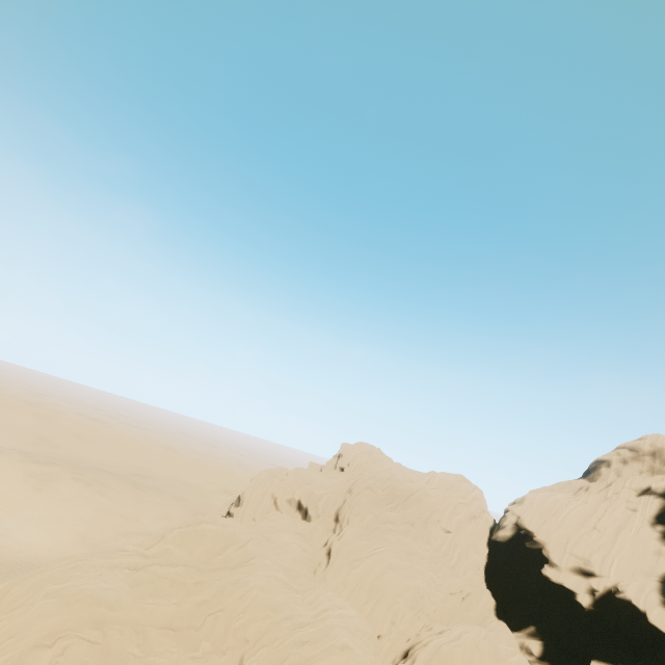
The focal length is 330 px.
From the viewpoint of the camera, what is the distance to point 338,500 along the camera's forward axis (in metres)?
48.5

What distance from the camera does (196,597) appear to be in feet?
96.7

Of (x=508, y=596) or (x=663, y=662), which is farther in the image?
(x=508, y=596)

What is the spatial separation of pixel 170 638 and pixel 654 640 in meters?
40.0

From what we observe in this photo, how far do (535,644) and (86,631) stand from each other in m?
42.4

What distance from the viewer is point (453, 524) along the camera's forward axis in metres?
46.5

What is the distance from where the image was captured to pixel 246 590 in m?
30.4

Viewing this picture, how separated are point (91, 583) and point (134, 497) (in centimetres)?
4937

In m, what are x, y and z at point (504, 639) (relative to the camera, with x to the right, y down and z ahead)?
(18.76, 33.50, 36.28)

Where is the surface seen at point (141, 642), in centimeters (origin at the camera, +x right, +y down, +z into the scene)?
(-1466, 2385, 2556)

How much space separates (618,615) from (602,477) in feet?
61.0

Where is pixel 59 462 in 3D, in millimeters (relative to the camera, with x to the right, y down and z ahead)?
(-53987, 25811, 65812)

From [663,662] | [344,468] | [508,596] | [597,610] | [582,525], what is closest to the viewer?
[663,662]

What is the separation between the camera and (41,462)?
6072cm

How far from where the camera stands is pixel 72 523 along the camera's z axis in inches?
1972

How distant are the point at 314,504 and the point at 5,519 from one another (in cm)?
4114

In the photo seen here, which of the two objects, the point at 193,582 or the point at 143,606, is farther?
the point at 193,582

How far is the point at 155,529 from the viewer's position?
61.2 m

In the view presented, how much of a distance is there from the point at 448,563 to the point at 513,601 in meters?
7.96

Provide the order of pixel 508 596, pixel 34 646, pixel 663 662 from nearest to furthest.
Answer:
pixel 34 646 < pixel 663 662 < pixel 508 596

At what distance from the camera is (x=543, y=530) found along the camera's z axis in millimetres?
39562

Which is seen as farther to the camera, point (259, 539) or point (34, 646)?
point (259, 539)

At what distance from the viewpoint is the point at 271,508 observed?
50656mm
